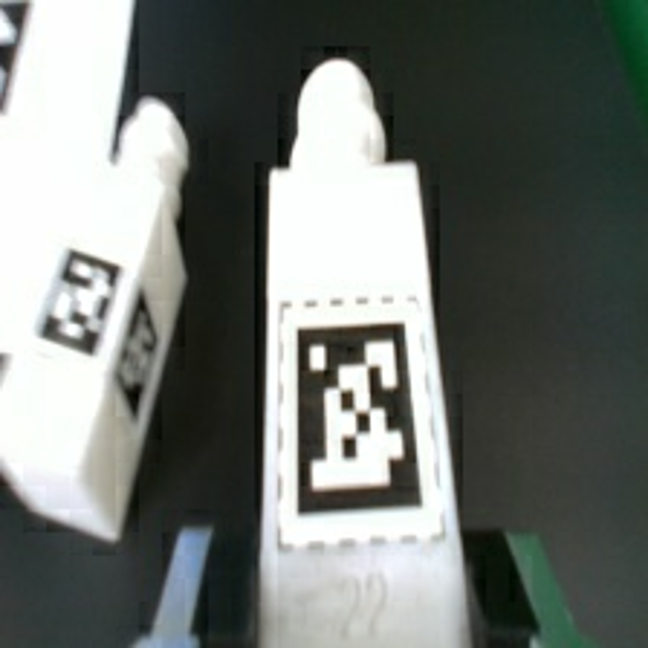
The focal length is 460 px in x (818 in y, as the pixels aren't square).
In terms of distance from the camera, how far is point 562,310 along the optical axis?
7.11 inches

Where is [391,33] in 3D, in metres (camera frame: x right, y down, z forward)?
(0.032, -0.081, 0.232)

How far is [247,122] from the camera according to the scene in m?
0.21

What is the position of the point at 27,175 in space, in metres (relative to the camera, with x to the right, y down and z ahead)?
(-0.122, -0.033, 0.185)

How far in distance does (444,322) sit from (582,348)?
5.3cm

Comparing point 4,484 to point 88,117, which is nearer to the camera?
point 4,484

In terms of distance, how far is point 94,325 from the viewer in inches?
5.37

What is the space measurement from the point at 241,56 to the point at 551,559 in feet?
0.59

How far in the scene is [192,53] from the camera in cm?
22.1

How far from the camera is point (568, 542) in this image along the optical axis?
152 millimetres

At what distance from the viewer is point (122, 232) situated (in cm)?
14.7

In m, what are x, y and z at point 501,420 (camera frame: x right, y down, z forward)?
(0.062, 0.021, 0.165)

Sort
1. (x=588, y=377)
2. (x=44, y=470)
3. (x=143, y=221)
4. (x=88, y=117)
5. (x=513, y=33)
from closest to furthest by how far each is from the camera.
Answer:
(x=44, y=470)
(x=143, y=221)
(x=588, y=377)
(x=88, y=117)
(x=513, y=33)

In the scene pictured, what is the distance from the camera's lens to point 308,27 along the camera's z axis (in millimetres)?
231

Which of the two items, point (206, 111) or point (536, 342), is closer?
point (536, 342)

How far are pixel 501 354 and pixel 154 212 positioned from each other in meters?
0.13

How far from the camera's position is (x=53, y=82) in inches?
7.99

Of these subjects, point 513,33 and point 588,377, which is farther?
point 513,33

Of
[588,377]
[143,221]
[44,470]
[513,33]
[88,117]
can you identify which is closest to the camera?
[44,470]

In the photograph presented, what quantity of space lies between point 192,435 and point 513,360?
11.9 centimetres

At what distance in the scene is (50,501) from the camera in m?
0.14

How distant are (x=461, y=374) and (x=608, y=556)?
2.25 inches

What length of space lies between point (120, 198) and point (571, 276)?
0.17 meters
